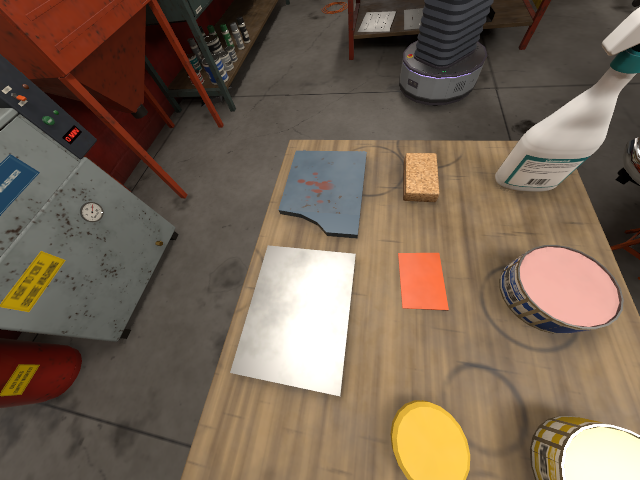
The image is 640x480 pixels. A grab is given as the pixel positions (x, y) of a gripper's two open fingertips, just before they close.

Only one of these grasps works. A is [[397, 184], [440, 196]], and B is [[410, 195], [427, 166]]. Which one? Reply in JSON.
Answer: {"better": "A", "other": "too_narrow"}

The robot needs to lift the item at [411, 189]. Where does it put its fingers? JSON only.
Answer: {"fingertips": [[398, 180], [440, 180]]}

